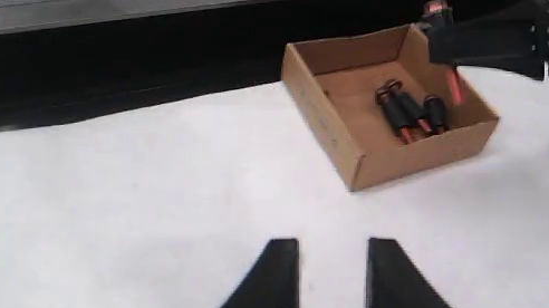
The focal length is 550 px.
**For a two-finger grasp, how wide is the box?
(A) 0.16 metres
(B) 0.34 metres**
A

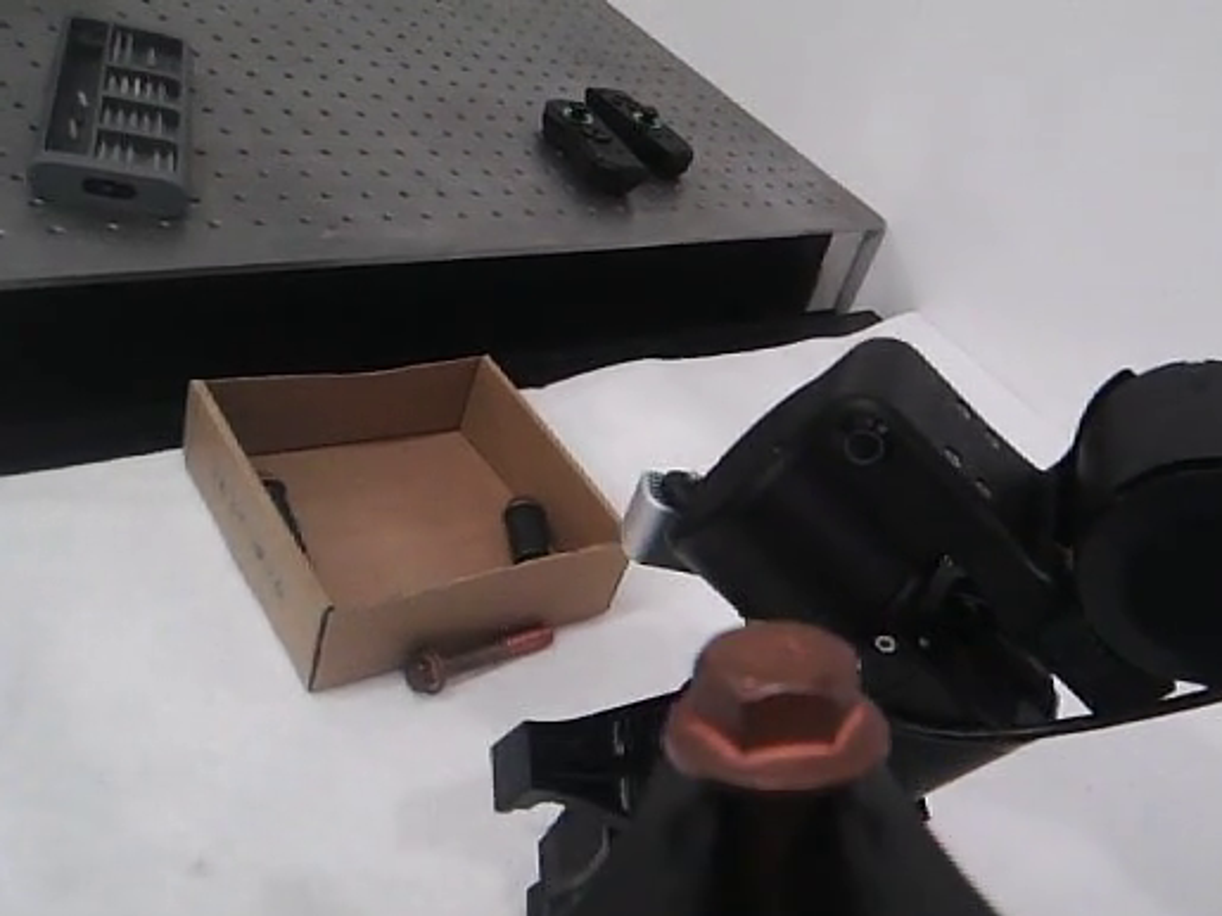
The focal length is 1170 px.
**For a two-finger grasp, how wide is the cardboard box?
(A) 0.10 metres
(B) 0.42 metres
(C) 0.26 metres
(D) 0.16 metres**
D

